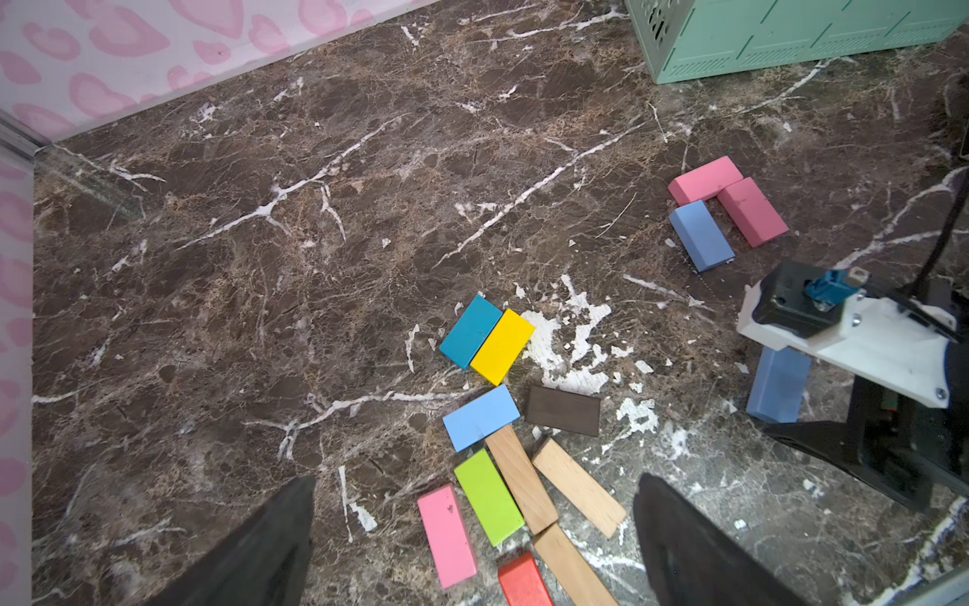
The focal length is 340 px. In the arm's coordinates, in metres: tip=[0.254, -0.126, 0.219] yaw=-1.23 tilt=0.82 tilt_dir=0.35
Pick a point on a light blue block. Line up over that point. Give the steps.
Light blue block: at (489, 411)
Where the gripper would land: (478, 453)
Offset right in the image ~ 0.010 m
Offset up in the image ~ 0.030 m
Image right, in the arm's axes = (cos(yaw), sin(yaw)) = (cos(-1.23), sin(-1.23)) = (0.334, -0.942)
Image up, in the arm's axes = (-sin(yaw), cos(yaw)) = (0.942, 0.334)
Move = offset right * image right + offset up * image up = 0.010 * (0.334, -0.942) + 0.030 * (0.942, 0.334) = (0.032, 0.001) m
New position = tip + move = (0.254, -0.126) + (0.032, 0.001) = (0.286, -0.125) m
Length of the move = sqrt(0.032**2 + 0.001**2) = 0.032 m
Lined up already (within 0.02 m)? 0.032 >= 0.02, so no
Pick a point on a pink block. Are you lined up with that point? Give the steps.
Pink block: at (452, 552)
Where the gripper would land: (478, 453)
Offset right in the image ~ -0.020 m
Offset up in the image ~ -0.065 m
Image right, in the arm's axes = (cos(yaw), sin(yaw)) = (cos(-1.23), sin(-1.23)) = (0.334, -0.942)
Image up, in the arm's axes = (-sin(yaw), cos(yaw)) = (0.942, 0.334)
Move = offset right * image right + offset up * image up = -0.020 * (0.334, -0.942) + (-0.065) * (0.942, 0.334) = (-0.068, -0.003) m
New position = tip + move = (0.254, -0.126) + (-0.068, -0.003) = (0.186, -0.129) m
Length of the move = sqrt((-0.068)**2 + (-0.003)**2) = 0.068 m
Lined up (within 0.02 m)? 0.068 >= 0.02, so no
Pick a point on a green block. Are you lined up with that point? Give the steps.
Green block: at (482, 485)
Where the gripper would land: (478, 453)
Offset right in the image ~ 0.004 m
Offset up in the image ~ -0.022 m
Image right, in the arm's axes = (cos(yaw), sin(yaw)) = (cos(-1.23), sin(-1.23)) = (0.334, -0.942)
Image up, in the arm's axes = (-sin(yaw), cos(yaw)) = (0.942, 0.334)
Move = offset right * image right + offset up * image up = 0.004 * (0.334, -0.942) + (-0.022) * (0.942, 0.334) = (-0.019, -0.011) m
New position = tip + move = (0.254, -0.126) + (-0.019, -0.011) = (0.235, -0.137) m
Length of the move = sqrt((-0.019)**2 + (-0.011)**2) = 0.022 m
Lined up (within 0.02 m)? 0.022 >= 0.02, so no
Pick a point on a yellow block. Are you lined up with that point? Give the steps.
Yellow block: at (513, 331)
Where the gripper would land: (478, 453)
Offset right in the image ~ 0.032 m
Offset up in the image ~ 0.095 m
Image right, in the arm's axes = (cos(yaw), sin(yaw)) = (cos(-1.23), sin(-1.23)) = (0.334, -0.942)
Image up, in the arm's axes = (-sin(yaw), cos(yaw)) = (0.942, 0.334)
Move = offset right * image right + offset up * image up = 0.032 * (0.334, -0.942) + 0.095 * (0.942, 0.334) = (0.100, 0.002) m
New position = tip + move = (0.254, -0.126) + (0.100, 0.002) = (0.354, -0.124) m
Length of the move = sqrt(0.100**2 + 0.002**2) = 0.100 m
Lined up (within 0.02 m)? 0.100 >= 0.02, so no
